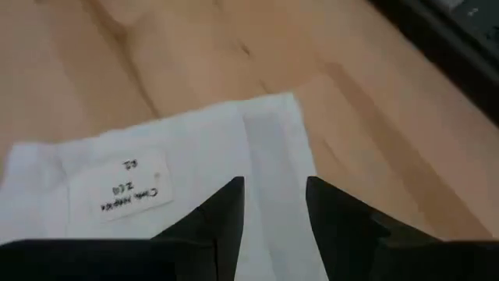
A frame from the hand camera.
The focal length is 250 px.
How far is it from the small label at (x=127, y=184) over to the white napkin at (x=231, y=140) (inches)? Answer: around 2.9 in
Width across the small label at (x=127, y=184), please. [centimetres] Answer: around 3.7 cm
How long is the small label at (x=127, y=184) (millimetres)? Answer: around 53 mm
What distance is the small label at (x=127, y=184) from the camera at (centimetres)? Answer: around 16.2 cm
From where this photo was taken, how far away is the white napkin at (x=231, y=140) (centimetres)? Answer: around 16.6 cm
